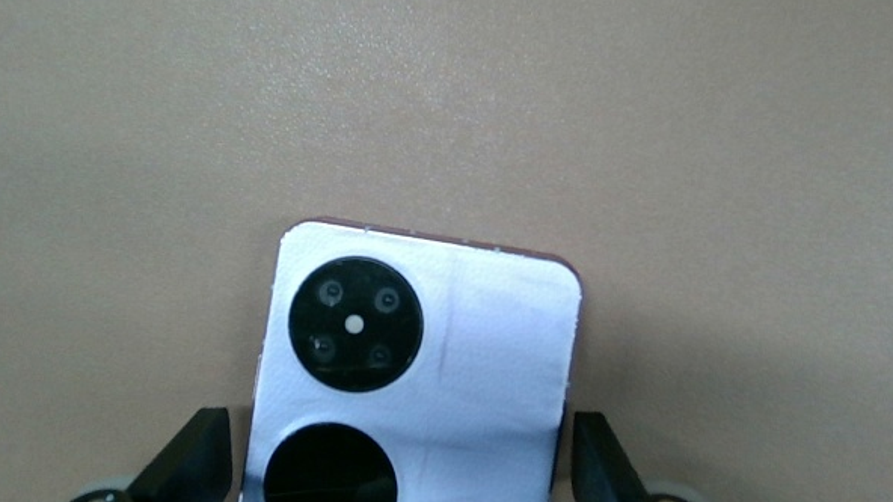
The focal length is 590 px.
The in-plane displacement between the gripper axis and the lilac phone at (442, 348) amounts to 0.4 inches right and 1.2 inches up.
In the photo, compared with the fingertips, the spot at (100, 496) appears lower.
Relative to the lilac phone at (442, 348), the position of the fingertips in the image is lower.
